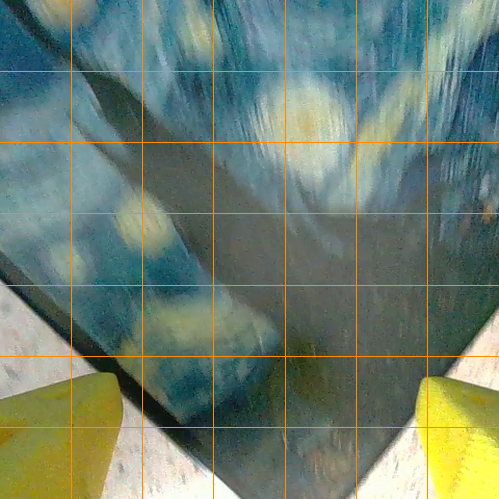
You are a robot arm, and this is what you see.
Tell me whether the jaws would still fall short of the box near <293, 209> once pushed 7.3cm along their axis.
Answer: nope
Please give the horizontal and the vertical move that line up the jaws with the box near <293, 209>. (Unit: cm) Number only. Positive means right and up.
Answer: 0.7, 3.0
